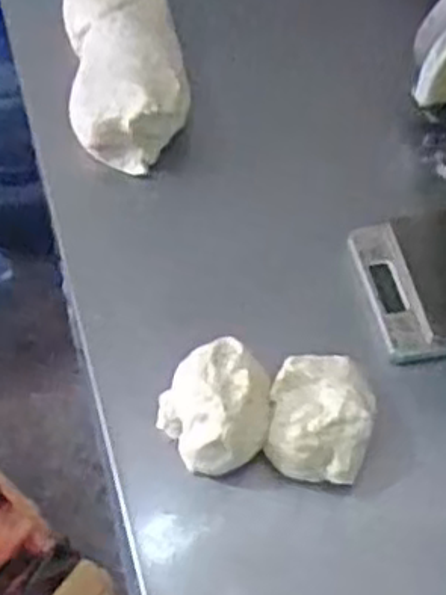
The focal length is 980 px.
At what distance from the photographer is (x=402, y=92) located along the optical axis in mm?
741

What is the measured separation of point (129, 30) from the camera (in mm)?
735

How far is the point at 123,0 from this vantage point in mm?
739

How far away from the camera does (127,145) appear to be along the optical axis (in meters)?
0.687

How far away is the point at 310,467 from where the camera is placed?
54.3cm

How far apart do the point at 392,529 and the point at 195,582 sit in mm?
111

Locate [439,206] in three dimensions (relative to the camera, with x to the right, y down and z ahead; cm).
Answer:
(14.4, -6.0, 67.6)

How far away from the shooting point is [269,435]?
1.790ft

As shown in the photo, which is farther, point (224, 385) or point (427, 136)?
point (427, 136)

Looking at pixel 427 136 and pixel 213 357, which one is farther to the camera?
pixel 427 136

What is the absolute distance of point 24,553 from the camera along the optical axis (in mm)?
333

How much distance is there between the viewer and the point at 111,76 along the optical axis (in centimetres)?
71.3

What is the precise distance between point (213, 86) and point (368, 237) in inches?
15.73

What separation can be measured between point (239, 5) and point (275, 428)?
21.41 inches

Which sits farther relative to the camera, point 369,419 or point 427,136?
point 427,136

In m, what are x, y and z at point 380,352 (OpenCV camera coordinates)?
(0.097, 0.035, 0.614)

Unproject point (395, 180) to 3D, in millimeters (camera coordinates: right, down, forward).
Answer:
(125, -85, 736)

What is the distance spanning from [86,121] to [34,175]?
31.08 inches

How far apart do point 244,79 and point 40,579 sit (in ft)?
2.349

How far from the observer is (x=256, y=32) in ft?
3.137

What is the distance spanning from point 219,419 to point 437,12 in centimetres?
34.6
